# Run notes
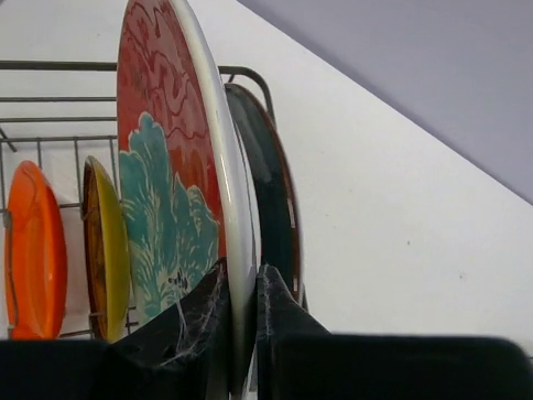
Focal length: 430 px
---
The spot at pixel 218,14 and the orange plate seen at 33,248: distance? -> around 33.1 cm
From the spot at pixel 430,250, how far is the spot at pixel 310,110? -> around 21.7 cm
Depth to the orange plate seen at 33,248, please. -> around 30.3 cm
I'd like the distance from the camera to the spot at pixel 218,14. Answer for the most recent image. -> around 49.8 cm
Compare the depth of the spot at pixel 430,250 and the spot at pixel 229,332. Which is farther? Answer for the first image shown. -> the spot at pixel 430,250
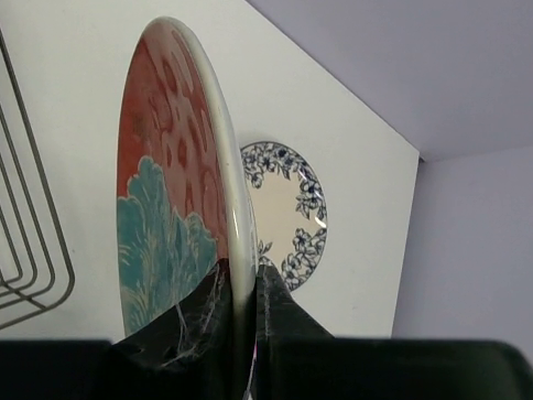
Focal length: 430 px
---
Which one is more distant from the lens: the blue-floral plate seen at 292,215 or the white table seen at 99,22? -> the blue-floral plate
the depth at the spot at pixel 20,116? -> around 43.0 cm
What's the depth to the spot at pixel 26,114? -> around 43.1 cm
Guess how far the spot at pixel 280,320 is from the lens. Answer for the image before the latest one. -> around 9.1 cm
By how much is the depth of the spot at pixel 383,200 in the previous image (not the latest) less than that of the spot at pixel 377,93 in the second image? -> 27.6 cm
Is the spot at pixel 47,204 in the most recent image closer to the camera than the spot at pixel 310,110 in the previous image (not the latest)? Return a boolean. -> true
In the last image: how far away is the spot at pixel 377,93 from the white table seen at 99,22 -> around 48.0 cm
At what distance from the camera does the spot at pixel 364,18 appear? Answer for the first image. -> around 46.5 cm
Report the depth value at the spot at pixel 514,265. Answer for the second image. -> around 74.6 cm
